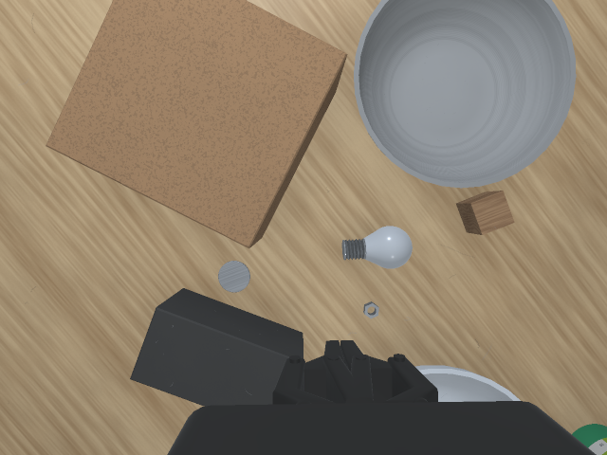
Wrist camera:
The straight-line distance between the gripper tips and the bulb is 83mm.
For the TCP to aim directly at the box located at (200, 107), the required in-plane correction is 69mm to the left and 123mm up.
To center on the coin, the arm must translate left.
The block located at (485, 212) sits 136mm from the gripper's fingertips.
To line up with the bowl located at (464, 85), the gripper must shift right.
